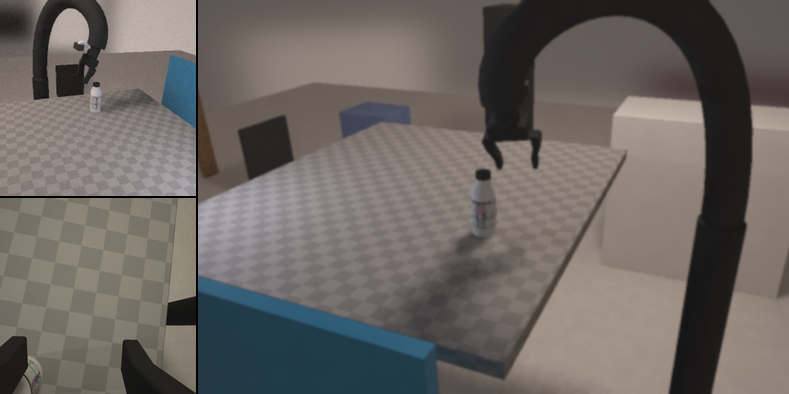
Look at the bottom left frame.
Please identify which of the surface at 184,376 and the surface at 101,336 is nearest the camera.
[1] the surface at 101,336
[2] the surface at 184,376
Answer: 1
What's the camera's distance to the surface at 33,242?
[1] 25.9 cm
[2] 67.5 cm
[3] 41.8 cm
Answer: 1
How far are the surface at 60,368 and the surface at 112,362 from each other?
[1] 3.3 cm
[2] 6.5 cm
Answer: 2
